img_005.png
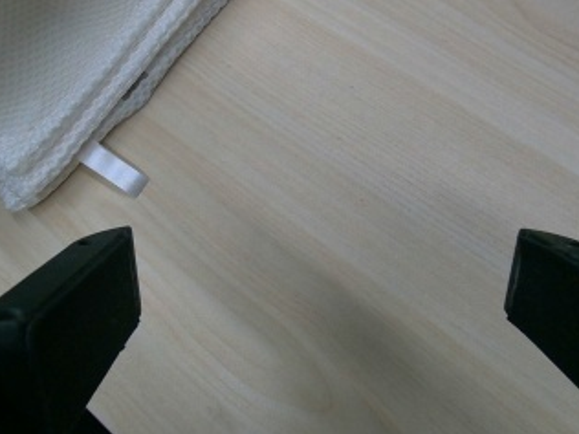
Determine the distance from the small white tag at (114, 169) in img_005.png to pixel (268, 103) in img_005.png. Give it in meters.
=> ~0.074 m.
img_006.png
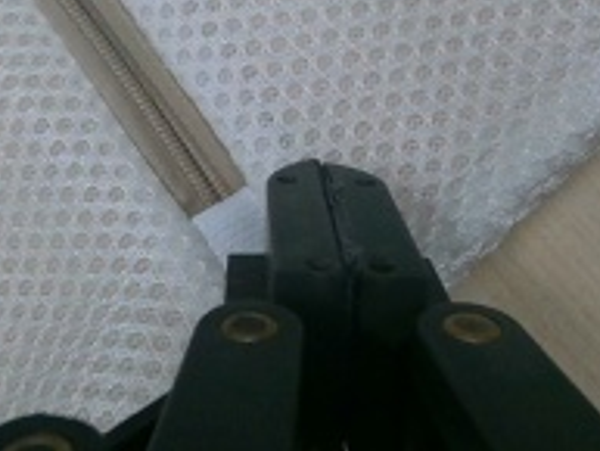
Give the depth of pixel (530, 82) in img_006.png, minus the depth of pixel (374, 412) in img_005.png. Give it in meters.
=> -0.037 m.
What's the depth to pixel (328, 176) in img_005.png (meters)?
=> ~0.166 m.
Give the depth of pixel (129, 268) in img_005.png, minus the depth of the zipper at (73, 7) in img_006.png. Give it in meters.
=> -0.032 m.
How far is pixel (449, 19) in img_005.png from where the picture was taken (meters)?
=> ~0.175 m.
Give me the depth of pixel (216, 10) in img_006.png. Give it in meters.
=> ~0.116 m.
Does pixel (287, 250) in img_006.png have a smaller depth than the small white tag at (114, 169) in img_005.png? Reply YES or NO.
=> YES.
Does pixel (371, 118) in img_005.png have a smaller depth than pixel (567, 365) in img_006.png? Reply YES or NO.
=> NO.
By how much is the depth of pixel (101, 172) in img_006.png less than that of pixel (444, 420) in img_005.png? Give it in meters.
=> 0.025 m.
